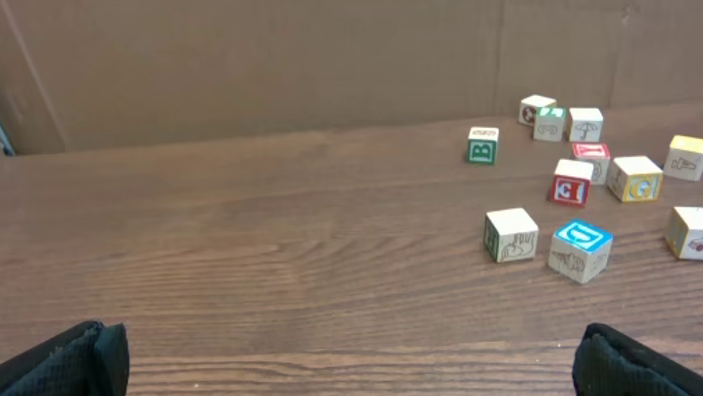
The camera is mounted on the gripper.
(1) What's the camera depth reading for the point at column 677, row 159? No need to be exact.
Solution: Maybe 434 mm.
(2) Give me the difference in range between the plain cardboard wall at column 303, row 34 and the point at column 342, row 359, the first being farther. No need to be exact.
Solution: Around 279 mm, I think.
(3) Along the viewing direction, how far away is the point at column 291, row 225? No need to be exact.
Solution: The point at column 291, row 225 sits about 432 mm away.
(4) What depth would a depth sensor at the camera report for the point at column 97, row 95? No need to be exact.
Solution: The point at column 97, row 95 sits about 648 mm away.
